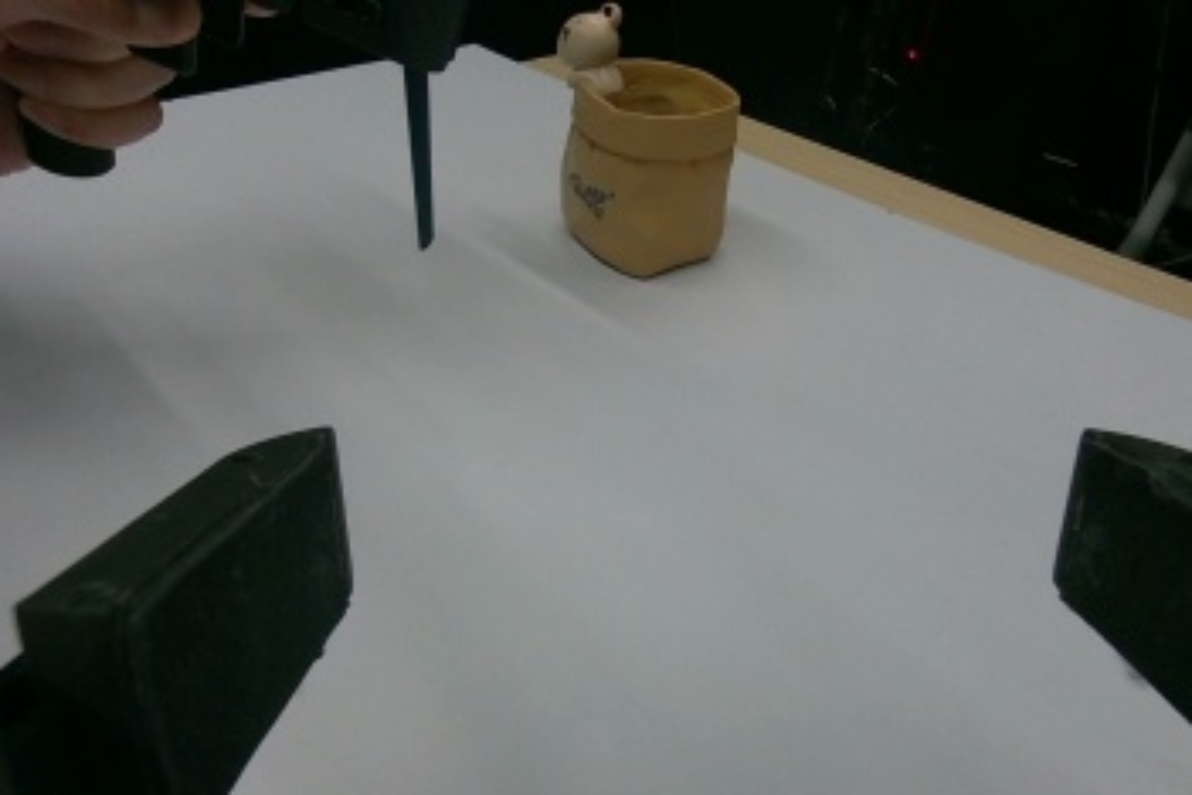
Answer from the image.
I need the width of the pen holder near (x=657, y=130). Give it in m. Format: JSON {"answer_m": 0.074}
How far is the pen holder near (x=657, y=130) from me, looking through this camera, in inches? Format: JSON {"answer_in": 11.7}
